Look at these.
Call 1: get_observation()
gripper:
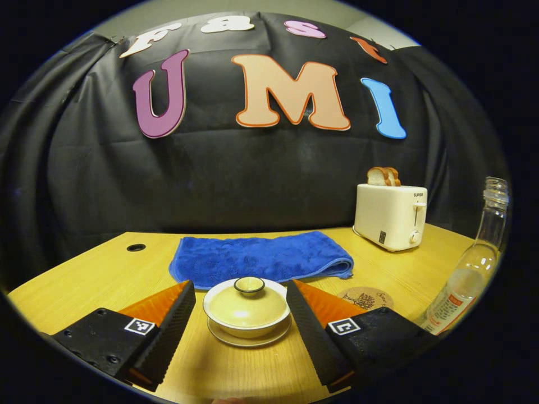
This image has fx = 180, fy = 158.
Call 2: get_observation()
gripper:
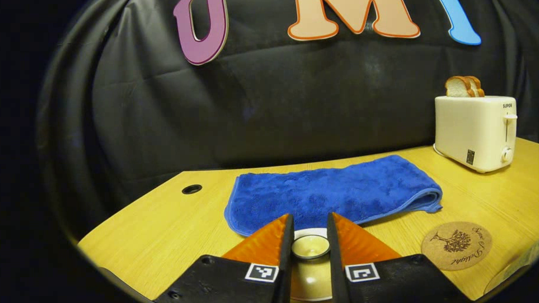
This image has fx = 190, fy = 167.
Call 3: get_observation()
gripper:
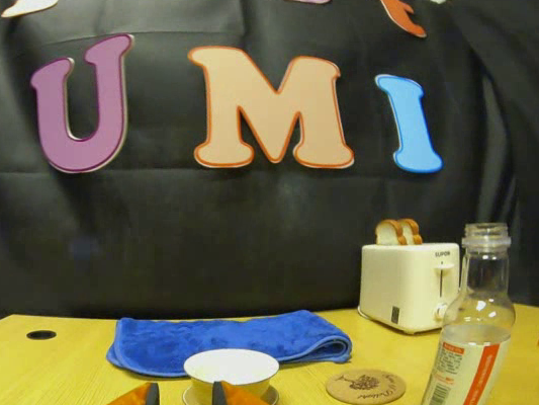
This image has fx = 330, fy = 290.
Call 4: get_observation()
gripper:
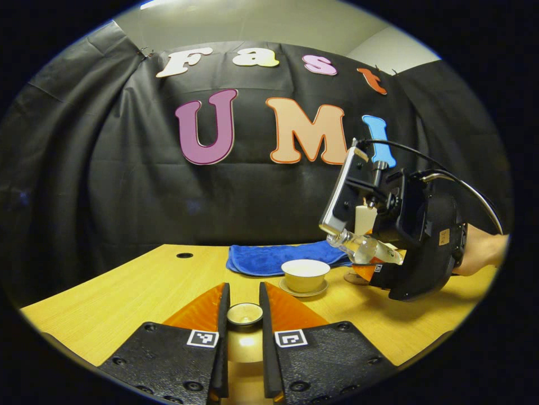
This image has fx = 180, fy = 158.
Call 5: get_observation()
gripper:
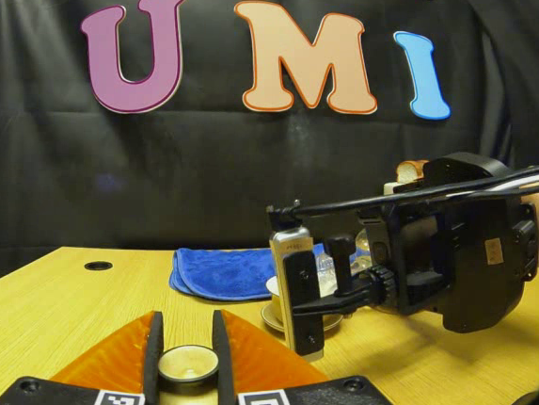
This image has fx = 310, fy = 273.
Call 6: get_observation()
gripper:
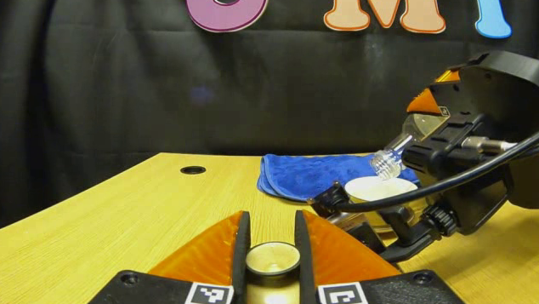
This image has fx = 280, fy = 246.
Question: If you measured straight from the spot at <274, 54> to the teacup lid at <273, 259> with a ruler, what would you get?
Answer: 56.4 cm

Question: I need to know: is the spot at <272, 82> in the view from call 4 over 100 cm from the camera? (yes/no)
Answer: no

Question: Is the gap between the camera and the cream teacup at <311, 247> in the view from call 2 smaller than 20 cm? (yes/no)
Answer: yes

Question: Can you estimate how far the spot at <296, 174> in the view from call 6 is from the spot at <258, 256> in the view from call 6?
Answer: 33.1 cm

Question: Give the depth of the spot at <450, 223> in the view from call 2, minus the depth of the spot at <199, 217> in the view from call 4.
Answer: -48.2 cm

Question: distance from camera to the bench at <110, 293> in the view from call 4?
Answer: 17.7 cm

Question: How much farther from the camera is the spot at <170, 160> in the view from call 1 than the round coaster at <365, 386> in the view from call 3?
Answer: 15.0 cm

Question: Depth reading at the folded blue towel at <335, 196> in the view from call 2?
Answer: 24.4 cm

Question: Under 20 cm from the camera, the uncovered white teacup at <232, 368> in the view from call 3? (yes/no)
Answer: no

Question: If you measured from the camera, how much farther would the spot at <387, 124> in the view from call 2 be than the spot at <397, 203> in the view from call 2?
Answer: 20.1 cm

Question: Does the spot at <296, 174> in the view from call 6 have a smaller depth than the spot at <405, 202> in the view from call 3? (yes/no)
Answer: yes

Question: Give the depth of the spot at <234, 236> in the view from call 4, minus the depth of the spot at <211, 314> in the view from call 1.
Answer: 52.5 cm

